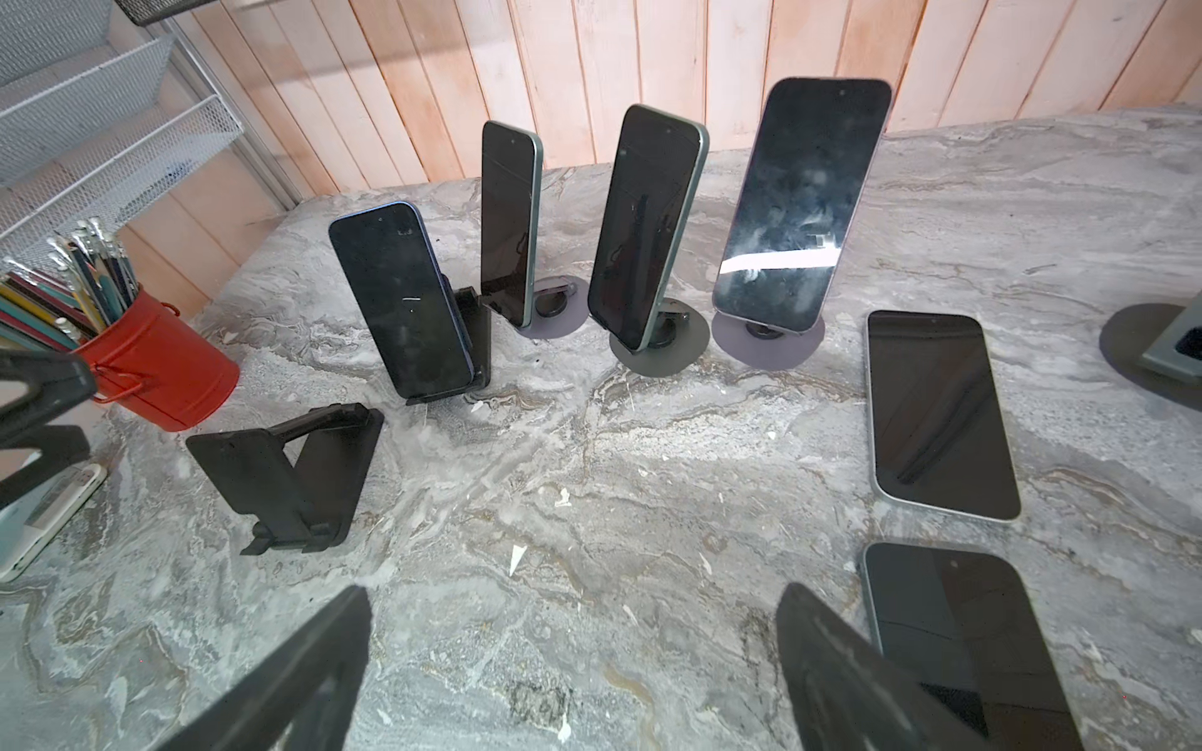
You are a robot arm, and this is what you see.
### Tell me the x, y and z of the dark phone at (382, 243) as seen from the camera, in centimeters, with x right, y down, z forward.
-14.2, -8.8, 31.7

